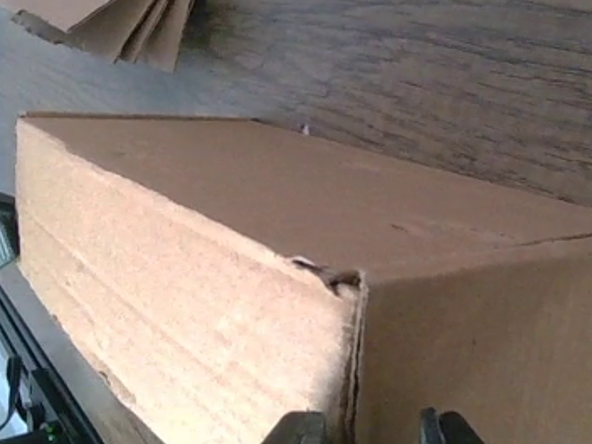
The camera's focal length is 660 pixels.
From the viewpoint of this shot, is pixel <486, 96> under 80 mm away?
nope
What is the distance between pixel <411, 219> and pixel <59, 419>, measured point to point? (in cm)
Roughly 48.0 cm in a straight line.
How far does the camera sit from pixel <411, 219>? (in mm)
Close to 127 mm.
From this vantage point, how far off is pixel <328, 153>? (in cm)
I'd say 20.3 cm.
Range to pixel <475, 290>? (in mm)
I'd say 100 mm.
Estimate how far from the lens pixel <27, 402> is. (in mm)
The camera is 602 mm from pixel <27, 402>.
